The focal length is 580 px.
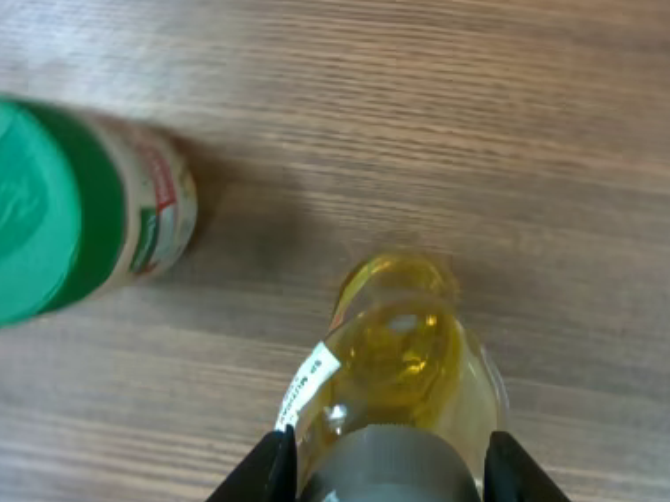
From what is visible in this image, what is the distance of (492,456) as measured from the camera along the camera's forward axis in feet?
0.278

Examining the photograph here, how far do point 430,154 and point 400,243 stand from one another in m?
0.037

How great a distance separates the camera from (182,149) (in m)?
0.238

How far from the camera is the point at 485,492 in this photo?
92mm

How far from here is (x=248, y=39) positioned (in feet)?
0.753

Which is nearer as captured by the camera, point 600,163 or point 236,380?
point 600,163

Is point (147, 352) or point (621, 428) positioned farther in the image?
point (147, 352)

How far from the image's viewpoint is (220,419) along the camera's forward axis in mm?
251

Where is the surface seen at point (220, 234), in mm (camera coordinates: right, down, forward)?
(-46, -7, 241)

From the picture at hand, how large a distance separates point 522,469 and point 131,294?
0.206m

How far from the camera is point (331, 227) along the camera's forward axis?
0.233m

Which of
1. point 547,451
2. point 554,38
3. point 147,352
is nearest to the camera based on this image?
point 554,38

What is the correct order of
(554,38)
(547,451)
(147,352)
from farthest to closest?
(147,352) → (547,451) → (554,38)

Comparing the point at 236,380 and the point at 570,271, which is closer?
the point at 570,271

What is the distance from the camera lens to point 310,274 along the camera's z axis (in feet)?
0.778

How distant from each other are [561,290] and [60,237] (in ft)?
0.578

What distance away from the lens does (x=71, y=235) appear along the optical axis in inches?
6.32

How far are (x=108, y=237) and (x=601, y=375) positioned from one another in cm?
18.9

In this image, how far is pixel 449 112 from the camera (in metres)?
0.221

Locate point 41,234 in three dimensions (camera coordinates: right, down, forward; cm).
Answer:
(-7.8, -0.5, 16.2)

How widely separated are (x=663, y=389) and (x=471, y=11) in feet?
0.557

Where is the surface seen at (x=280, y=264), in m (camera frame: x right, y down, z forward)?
(-0.022, 0.005, 0.238)

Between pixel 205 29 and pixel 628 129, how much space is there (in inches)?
6.70
